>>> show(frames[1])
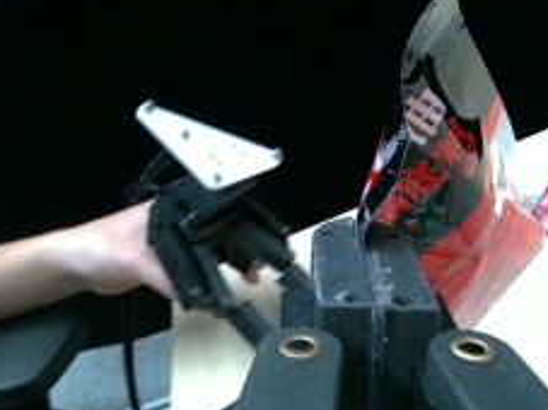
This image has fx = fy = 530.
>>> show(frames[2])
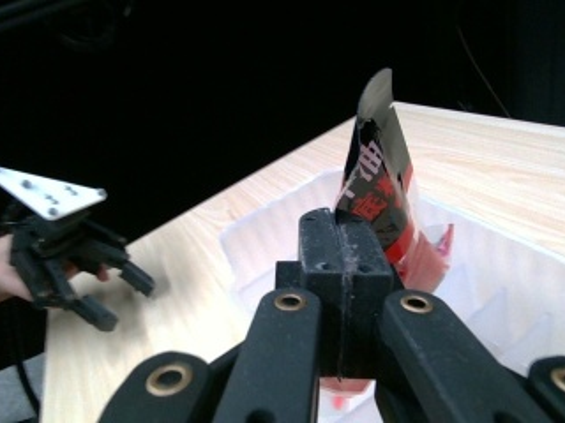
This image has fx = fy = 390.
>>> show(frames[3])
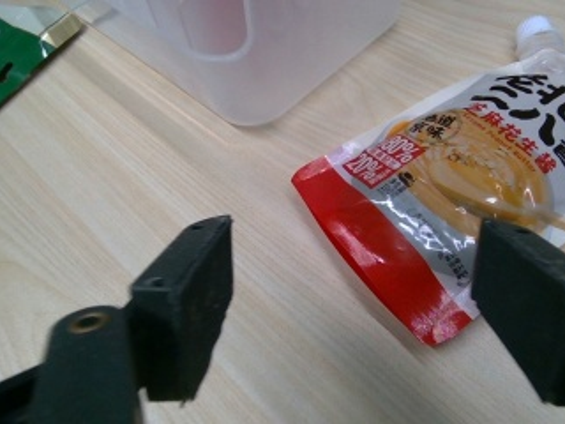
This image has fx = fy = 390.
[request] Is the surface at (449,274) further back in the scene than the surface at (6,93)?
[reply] Nope.
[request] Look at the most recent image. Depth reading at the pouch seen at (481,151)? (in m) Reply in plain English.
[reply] The camera is separated from the pouch seen at (481,151) by 0.153m.
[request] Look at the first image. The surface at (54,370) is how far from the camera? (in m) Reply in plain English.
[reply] The estimated depth of the surface at (54,370) from the camera is 0.378m.
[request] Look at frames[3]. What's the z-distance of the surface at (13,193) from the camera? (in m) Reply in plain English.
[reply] The estimated depth of the surface at (13,193) from the camera is 0.206m.
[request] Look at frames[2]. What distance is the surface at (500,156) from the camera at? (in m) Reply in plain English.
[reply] The camera is separated from the surface at (500,156) by 0.425m.
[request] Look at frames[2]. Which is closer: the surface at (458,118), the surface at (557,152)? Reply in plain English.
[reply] In the depth comparison of the surface at (458,118) and the surface at (557,152), the closer one is the surface at (557,152).
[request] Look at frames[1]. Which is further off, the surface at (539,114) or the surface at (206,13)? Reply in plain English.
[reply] Between the surface at (539,114) and the surface at (206,13), the object deeper in the scene is the surface at (539,114).
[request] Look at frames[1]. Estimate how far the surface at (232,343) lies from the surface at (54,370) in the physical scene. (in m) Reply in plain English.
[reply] From the surface at (54,370) to the surface at (232,343) it is 0.129m.
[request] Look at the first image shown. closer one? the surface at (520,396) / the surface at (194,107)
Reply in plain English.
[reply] The surface at (520,396) and the surface at (194,107) differ in depth, and the closer of them is the surface at (520,396).
